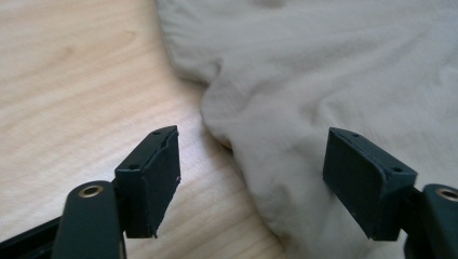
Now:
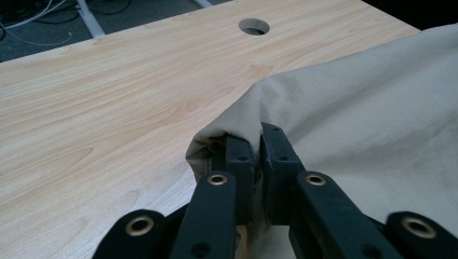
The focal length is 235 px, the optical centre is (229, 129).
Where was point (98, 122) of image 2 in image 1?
out of view
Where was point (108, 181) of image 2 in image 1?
[101, 20]
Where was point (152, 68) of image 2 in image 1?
out of view
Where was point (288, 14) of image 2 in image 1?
out of view
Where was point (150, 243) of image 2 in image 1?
on the gripper
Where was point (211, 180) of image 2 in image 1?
on the gripper
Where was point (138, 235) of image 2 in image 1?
on the gripper
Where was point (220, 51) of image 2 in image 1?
out of view
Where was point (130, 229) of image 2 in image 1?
on the gripper
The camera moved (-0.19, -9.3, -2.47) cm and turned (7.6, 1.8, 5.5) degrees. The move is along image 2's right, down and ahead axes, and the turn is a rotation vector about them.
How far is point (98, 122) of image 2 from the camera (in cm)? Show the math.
Match in image 1: out of view, so can't triangulate
Depth by eye ≈ 23.8 cm
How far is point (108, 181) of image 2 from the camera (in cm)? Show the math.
Match in image 1: (101, 20)
Lens distortion: small
With the camera's turn undone = (101, 20) rotated by (-7.6, -1.8, -5.5) degrees = (89, 67)
Parallax in y = 67 - 181 = -114 px
Pixels from centre = 67 - 129 = -62 px
Depth = (focal length · move down - pixels from centre · move ahead) / parallax = (235 · (-9.3) - (-62) · (-2.47)) / (-114) = (-2185.5 - 153.14) / (-114) = -2338.64 / (-114) = 20.5 cm
